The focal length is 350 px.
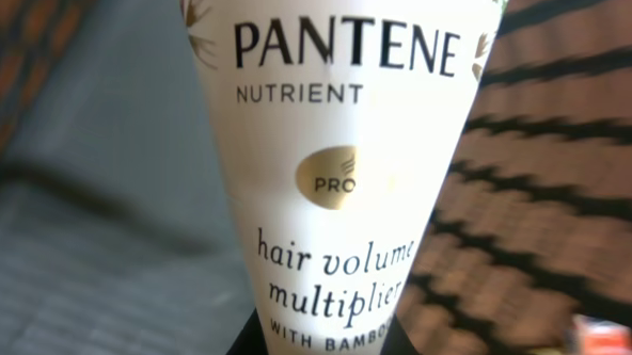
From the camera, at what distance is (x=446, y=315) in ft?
0.574

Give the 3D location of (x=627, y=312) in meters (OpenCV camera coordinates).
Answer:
(0.105, 0.046, 0.117)

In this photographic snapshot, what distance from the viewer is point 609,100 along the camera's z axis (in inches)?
6.00

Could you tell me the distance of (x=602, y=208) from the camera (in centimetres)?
13.8

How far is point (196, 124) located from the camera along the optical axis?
244 mm

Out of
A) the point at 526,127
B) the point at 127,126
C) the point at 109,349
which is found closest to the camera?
the point at 526,127

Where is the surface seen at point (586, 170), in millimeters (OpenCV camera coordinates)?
(117, -3, 150)

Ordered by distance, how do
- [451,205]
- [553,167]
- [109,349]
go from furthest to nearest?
[109,349] → [451,205] → [553,167]

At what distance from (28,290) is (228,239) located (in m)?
0.139

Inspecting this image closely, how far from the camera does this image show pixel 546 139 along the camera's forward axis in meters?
0.172

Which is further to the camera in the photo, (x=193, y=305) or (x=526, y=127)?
(x=193, y=305)

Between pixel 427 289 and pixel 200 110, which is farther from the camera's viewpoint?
pixel 200 110

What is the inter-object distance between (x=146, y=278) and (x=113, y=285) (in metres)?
0.023

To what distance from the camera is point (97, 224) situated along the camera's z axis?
0.239 meters

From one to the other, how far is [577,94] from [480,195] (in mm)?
65

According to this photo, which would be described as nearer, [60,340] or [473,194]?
[473,194]

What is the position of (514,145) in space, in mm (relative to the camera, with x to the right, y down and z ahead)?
(107, -17, 187)

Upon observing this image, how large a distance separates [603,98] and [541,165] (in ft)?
0.123

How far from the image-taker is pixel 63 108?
21.9 cm

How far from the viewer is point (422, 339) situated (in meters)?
0.181

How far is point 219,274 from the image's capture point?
0.873ft

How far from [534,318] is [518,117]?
0.106 metres

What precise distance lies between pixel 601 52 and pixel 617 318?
0.374 ft
